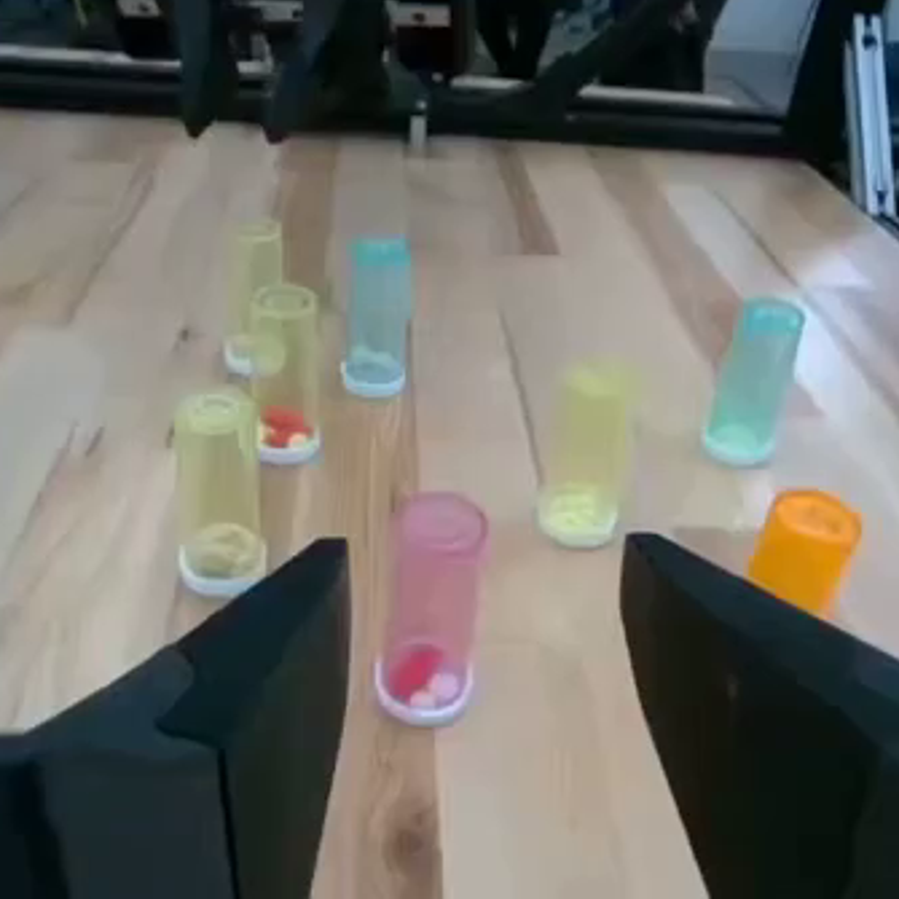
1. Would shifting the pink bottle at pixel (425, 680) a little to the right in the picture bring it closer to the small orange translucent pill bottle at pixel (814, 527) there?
yes
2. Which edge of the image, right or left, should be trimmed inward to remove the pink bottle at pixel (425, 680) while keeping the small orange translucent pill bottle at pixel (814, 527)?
left
